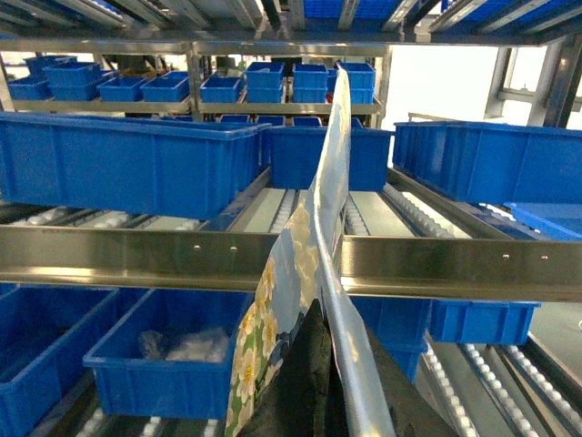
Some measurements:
Is the point at column 517, row 312 or the point at column 82, row 191 the nearer one? point at column 82, row 191
Where along the depth axis is the point at column 73, row 32, counting from the camera? Answer in meters. Digits only. 1.244
The point at column 186, row 187 and the point at column 484, row 270: which is further from the camera? point at column 186, row 187
Quick one: depth of the point at column 368, row 359? Answer in meters. Digits only. 0.068
Is the point at column 4, row 311 more distant from the camera than 0.57 metres? Reply YES or NO. YES
Kindly provide the distance between the point at column 73, row 32 and the point at column 517, row 312. Answer in meters. Digits only. 1.757
